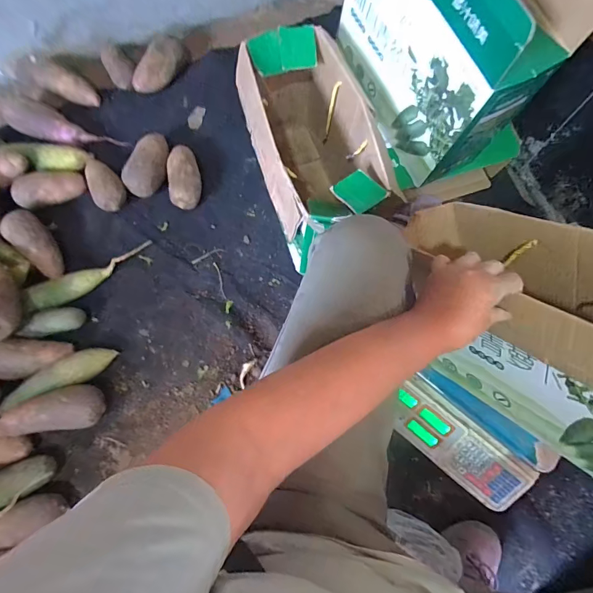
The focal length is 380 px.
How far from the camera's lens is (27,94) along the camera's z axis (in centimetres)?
86.5

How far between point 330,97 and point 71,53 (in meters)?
0.621

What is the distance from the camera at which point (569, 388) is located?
418 mm

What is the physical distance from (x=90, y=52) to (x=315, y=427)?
3.284ft

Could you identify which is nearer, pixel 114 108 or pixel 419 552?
pixel 419 552

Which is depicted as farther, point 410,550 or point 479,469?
point 479,469

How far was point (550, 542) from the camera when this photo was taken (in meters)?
0.674

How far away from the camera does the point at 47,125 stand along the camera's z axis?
33.08 inches

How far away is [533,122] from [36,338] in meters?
1.065

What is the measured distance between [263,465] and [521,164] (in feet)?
2.899

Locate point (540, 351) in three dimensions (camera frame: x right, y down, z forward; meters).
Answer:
(0.269, 0.061, 0.419)

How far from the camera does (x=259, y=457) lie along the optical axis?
0.275 m

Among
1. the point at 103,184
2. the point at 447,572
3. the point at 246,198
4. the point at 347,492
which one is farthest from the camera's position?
the point at 246,198

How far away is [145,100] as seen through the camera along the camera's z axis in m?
0.890

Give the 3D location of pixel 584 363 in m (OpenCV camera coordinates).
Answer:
(0.282, 0.066, 0.373)

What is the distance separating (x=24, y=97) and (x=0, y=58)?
8.0 cm

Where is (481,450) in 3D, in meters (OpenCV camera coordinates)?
(0.322, 0.270, 0.664)

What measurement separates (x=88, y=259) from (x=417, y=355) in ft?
2.323

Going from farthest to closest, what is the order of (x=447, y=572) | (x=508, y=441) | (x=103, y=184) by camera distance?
1. (x=103, y=184)
2. (x=508, y=441)
3. (x=447, y=572)

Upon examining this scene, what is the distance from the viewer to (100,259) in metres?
0.794

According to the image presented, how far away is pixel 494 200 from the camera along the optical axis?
2.945ft

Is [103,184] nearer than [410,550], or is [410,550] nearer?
[410,550]

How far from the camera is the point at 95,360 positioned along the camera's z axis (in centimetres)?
72.1
